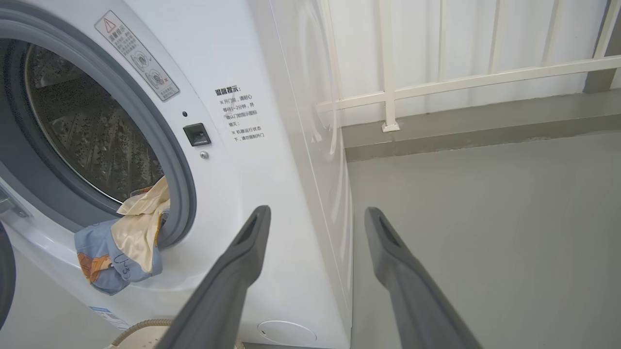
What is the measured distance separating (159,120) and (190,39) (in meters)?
0.101

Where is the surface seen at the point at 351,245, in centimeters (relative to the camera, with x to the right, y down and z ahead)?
(9.9, 17.3, 57.0)

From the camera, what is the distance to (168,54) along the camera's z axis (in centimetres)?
17.9

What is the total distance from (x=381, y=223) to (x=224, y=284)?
2.36 inches

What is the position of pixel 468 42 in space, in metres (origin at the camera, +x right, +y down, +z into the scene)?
(0.566, -0.467, 0.826)

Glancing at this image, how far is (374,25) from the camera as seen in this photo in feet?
2.744

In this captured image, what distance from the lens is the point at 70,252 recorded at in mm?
397

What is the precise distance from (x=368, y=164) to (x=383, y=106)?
0.254 m

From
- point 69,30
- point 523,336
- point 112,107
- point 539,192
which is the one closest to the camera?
point 69,30

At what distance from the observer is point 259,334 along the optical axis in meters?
0.431

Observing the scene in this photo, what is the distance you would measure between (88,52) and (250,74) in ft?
0.512

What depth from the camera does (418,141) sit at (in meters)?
0.951

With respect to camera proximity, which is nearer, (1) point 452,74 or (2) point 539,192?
(2) point 539,192

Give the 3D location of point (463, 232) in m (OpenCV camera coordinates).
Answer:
(0.396, 0.153, 0.608)

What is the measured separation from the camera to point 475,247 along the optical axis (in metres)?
0.563

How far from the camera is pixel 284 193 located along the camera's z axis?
23.7cm

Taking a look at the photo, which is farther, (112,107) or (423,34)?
(423,34)

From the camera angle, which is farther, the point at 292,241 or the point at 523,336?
the point at 523,336

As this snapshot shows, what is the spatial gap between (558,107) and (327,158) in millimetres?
1110

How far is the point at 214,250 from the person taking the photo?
33.9cm

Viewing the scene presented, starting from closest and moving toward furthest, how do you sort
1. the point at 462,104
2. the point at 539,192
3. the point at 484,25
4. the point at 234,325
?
1. the point at 234,325
2. the point at 539,192
3. the point at 484,25
4. the point at 462,104

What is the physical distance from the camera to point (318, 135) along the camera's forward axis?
1.021 feet

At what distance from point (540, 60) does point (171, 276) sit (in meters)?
1.282
